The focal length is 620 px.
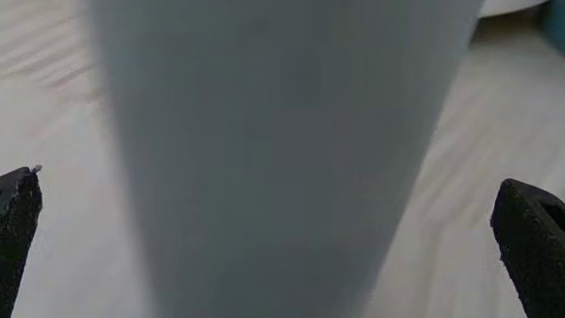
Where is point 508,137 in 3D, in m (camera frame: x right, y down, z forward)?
(0.091, -0.008, 0.265)

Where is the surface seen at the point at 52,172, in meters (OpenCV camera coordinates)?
(-0.091, 0.005, 0.236)

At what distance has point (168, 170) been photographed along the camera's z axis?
126mm

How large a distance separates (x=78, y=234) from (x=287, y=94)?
0.418 feet

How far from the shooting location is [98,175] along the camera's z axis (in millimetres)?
234

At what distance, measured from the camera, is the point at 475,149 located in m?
0.256

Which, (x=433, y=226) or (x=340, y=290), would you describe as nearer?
(x=340, y=290)

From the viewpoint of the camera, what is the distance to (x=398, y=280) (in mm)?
196

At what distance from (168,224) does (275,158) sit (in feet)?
0.115

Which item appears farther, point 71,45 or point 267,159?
point 71,45

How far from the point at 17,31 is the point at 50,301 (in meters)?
0.214

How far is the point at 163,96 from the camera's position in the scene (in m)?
0.114

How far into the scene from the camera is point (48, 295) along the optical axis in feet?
0.602

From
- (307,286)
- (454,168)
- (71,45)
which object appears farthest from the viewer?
(71,45)

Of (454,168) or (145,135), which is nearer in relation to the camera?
(145,135)

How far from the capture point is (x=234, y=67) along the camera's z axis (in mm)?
105

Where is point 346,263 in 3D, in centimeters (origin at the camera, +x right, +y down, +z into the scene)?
(1.4, 2.4, 14.5)

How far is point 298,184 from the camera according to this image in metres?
0.123

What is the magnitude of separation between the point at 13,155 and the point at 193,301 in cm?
13.4

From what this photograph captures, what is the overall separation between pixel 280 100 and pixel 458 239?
124mm

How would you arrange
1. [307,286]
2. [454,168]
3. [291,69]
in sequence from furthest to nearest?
[454,168], [307,286], [291,69]

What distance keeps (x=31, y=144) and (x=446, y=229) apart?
16.7cm

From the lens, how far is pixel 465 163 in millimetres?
249
